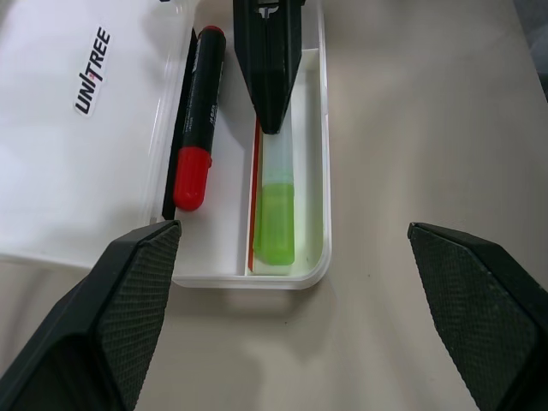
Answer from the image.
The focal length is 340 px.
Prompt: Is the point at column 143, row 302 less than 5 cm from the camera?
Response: no

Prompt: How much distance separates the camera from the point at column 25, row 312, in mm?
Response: Approximately 172 mm.

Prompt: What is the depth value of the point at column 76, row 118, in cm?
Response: I'd estimate 13.4 cm.

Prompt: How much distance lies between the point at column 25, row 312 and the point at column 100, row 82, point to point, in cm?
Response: Around 12.4 cm, point to point.

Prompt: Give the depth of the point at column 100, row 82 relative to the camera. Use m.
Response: It's 0.148 m away.

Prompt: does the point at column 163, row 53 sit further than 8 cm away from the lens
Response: yes

